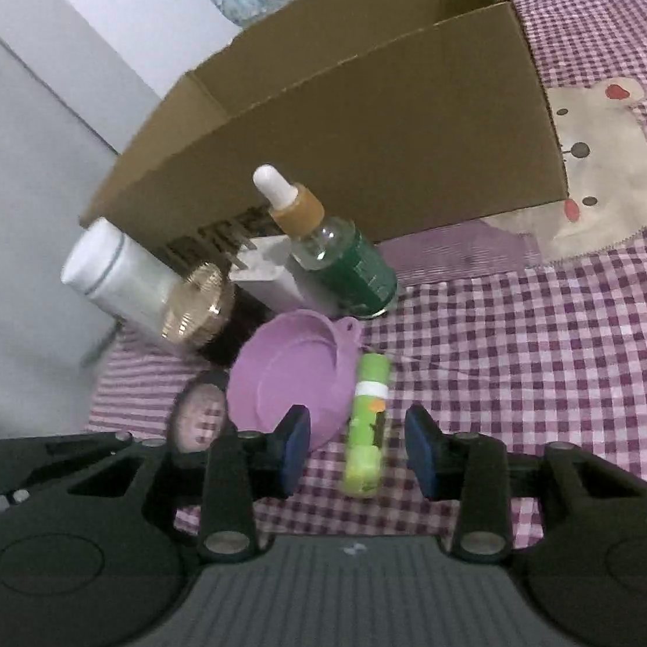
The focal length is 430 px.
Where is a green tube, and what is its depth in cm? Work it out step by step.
Location: (367, 420)
Opposite edges: (349, 423), (384, 426)
Size in the image = sqrt((384 - 349)^2 + (426 - 423)^2) = 35 px
Actual size ≈ 1.6 cm
Depth = focal length * actual size / size in the image = 430 * 1.6 / 35 = 19.7 cm
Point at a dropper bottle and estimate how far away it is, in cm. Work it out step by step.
Location: (328, 247)
Opposite edges: (298, 262), (343, 219)
Size in the image = sqrt((343 - 298)^2 + (262 - 219)^2) = 62 px
Actual size ≈ 3.0 cm
Depth = focal length * actual size / size in the image = 430 * 3.0 / 62 = 20.8 cm
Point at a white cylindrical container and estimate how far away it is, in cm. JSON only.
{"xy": [108, 268], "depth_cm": 24.9}
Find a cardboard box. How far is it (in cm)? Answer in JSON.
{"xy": [393, 89], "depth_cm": 17.0}
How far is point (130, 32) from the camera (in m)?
0.86
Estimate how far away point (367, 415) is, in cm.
19.4
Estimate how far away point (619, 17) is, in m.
0.26
